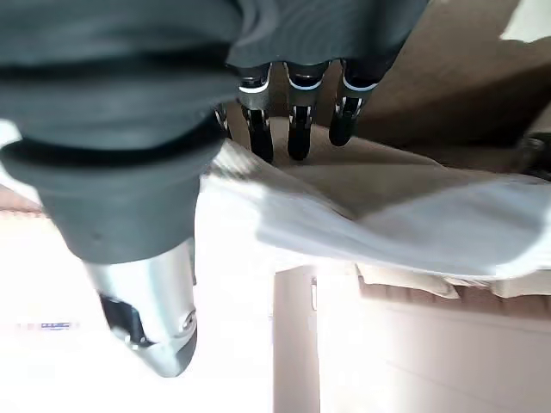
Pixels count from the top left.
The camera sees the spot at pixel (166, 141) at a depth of 6 cm.
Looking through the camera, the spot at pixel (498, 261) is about 15 cm away.
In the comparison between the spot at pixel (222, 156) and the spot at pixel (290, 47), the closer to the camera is the spot at pixel (290, 47).
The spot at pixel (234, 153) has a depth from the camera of 12 cm.
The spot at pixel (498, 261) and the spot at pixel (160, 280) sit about 18 cm from each other.
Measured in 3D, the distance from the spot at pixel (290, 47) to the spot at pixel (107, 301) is 9 cm.
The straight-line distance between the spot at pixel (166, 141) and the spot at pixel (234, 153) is 6 cm.
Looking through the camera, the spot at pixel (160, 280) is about 8 cm away.
